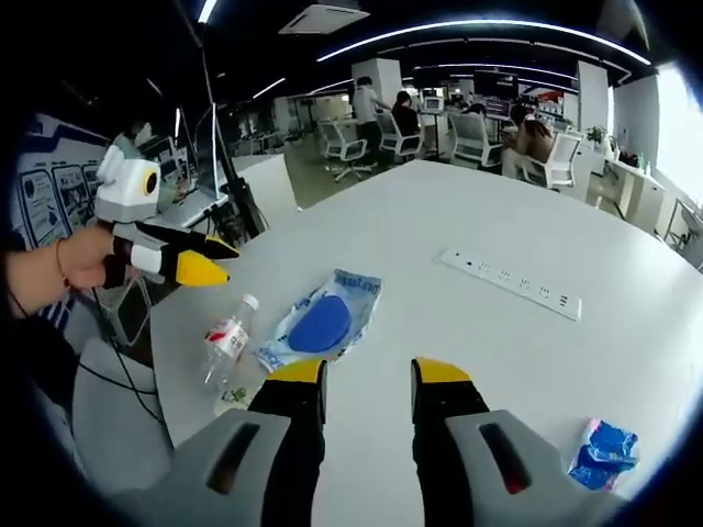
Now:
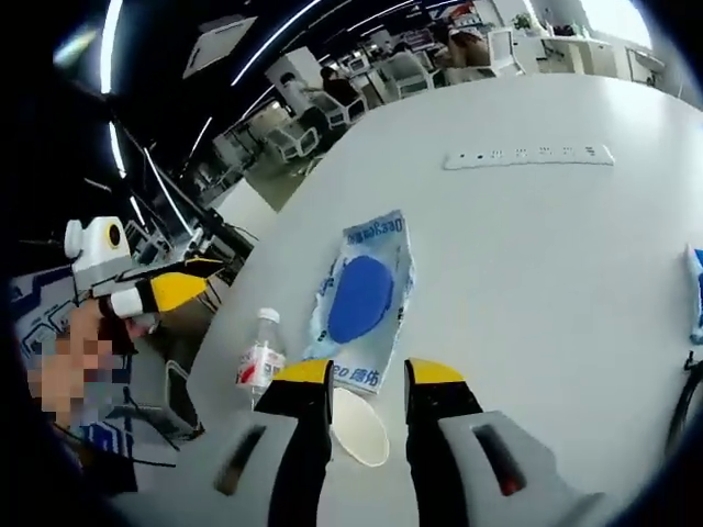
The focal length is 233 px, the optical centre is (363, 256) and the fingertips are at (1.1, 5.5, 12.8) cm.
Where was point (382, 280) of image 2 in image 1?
[343, 323]
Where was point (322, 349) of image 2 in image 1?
[278, 347]
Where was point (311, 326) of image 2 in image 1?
[278, 327]
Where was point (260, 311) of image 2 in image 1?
[245, 295]
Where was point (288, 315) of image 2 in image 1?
[264, 308]
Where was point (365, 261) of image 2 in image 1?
[338, 302]
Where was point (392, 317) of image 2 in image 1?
[335, 352]
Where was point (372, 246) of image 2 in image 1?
[350, 294]
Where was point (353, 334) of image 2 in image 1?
[304, 348]
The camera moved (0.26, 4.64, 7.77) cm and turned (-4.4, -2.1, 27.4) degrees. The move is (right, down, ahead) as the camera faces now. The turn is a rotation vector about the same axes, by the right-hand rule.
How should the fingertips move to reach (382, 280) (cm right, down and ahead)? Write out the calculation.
Match in image 1: (343, 323)
Lens distortion: too large to triangulate
Estimated depth ≈ 25.6 cm
Right of the camera = (x - centre x) × depth / focal length = (382 - 363) × 25.6 / 233 = 2.1 cm
Down from the camera = (y - centre y) × depth / focal length = (280 - 256) × 25.6 / 233 = 2.6 cm
From the fingertips = (right, down, depth) - fingertips = (2.1, 2.6, 25.6) - (1.1, 5.5, 12.8) = (1.0, -2.9, 12.8) cm
Would closing now pinch that exact spot? no
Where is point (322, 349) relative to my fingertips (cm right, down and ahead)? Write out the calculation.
Match in image 1: (278, 347)
Lens distortion: too large to triangulate
Estimated depth ≈ 23.9 cm
Right of the camera ≈ -4.5 cm
Down from the camera ≈ 10.3 cm
From the fingertips = (right, down, depth) - fingertips = (-4.5, 10.3, 23.9) - (1.1, 5.5, 12.8) = (-5.6, 4.8, 11.1) cm
Would closing now pinch that exact spot? no
